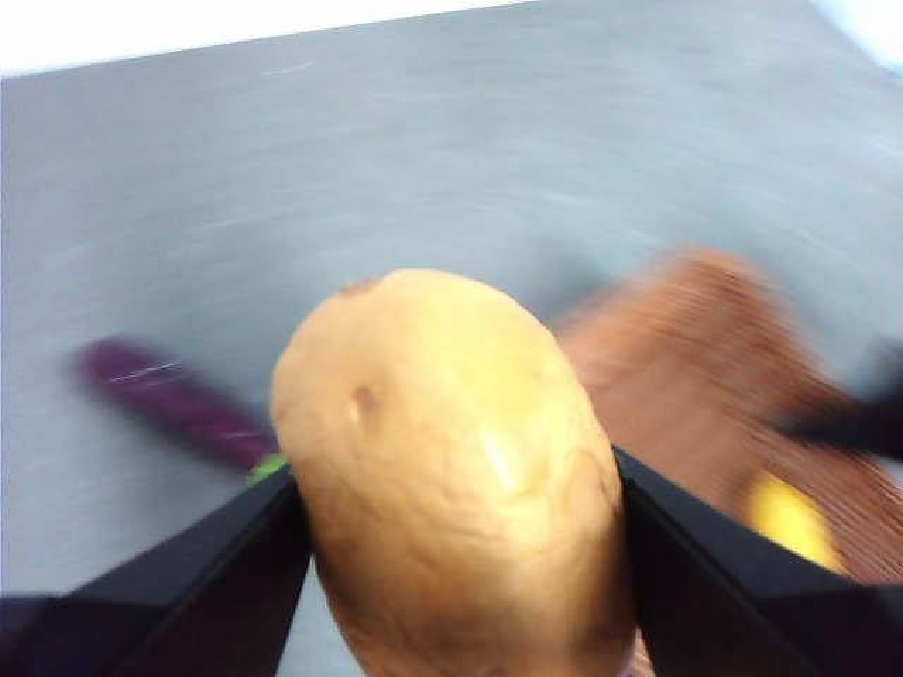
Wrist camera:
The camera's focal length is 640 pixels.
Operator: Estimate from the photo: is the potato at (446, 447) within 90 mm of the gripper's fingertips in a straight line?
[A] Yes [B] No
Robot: [A]
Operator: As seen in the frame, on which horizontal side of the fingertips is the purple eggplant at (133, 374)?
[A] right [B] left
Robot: [B]
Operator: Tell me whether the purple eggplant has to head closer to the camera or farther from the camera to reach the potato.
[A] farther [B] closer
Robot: [B]
